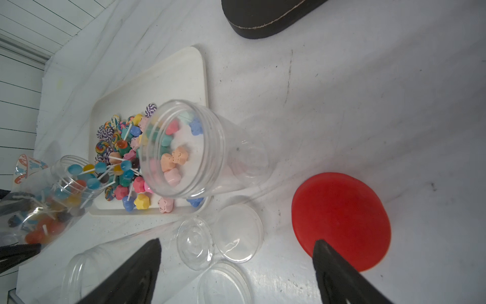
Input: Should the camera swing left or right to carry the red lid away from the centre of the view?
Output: left
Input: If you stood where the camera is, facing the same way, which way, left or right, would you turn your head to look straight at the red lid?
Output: right
